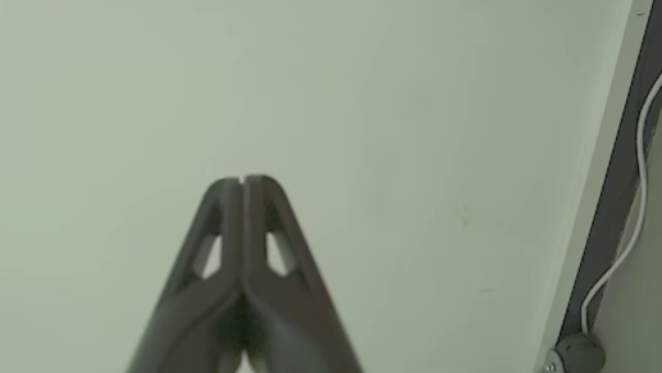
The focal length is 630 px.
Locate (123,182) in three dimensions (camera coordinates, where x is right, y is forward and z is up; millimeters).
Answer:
(-221, 656, 3)

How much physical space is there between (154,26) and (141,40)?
0.062 feet

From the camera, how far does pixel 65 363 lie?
77.1 centimetres

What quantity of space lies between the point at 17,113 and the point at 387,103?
1.243 feet

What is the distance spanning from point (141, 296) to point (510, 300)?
1.498ft

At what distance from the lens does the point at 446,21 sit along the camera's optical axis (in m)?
0.633

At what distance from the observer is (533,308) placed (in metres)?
0.856

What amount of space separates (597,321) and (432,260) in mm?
235

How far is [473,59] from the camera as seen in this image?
0.660 metres

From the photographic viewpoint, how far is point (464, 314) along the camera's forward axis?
84.6 cm

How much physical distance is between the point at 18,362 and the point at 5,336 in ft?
0.144

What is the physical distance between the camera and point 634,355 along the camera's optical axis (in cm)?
80.0

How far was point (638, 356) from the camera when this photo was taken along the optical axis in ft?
2.592

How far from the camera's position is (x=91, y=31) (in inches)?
22.20

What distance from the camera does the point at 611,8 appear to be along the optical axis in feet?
2.157

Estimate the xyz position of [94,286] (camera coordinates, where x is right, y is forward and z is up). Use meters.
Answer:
(-0.277, 0.719, -0.119)

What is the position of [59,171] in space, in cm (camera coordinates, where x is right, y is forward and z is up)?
(-28.4, 63.2, 1.5)

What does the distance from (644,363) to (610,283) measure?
0.311 ft
